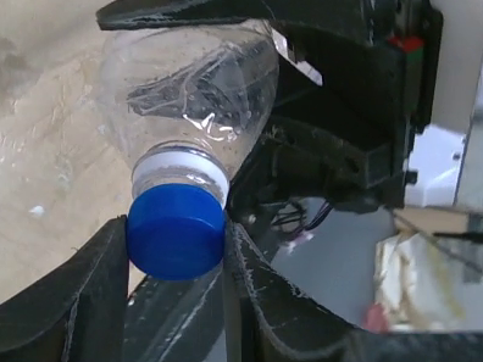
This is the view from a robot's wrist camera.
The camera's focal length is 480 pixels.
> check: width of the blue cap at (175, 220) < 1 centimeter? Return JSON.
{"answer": false}
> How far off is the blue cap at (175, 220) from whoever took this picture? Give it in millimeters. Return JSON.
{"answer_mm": 128}
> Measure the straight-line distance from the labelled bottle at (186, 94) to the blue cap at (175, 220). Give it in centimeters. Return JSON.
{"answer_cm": 5.4}
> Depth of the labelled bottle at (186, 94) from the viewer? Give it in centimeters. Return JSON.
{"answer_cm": 16.7}
